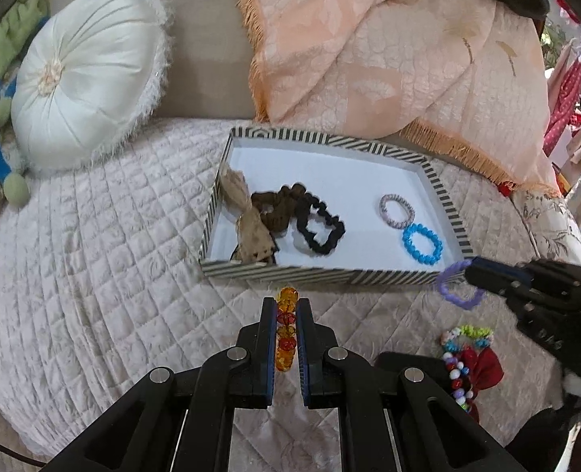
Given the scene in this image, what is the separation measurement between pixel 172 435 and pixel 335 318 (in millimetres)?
198

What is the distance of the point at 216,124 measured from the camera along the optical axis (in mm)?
427

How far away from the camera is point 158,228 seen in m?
0.265

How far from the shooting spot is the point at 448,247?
12.00 inches

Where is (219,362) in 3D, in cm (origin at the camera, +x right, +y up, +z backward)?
(-2.3, -4.1, -7.2)

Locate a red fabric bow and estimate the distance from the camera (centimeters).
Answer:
(473, 362), 18.5 centimeters

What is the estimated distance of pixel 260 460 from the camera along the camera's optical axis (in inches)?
5.51

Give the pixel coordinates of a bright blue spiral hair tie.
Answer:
(422, 243)

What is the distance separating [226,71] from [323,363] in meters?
0.487

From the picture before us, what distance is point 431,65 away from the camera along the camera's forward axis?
0.307m

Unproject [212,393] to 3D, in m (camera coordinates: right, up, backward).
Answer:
(-0.022, -0.044, -0.058)

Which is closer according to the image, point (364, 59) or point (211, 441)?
point (211, 441)

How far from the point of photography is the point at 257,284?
0.241 m

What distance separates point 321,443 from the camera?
0.507 feet

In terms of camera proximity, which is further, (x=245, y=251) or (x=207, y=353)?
(x=245, y=251)

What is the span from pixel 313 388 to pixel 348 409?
0.58 inches

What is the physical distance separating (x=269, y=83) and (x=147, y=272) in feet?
1.132

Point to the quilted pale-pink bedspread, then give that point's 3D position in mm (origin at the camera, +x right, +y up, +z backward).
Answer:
(97, 266), at (-219, -31, -221)

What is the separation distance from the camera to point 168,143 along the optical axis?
1.191ft

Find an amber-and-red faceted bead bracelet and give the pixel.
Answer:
(287, 330)

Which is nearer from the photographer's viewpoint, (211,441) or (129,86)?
(211,441)
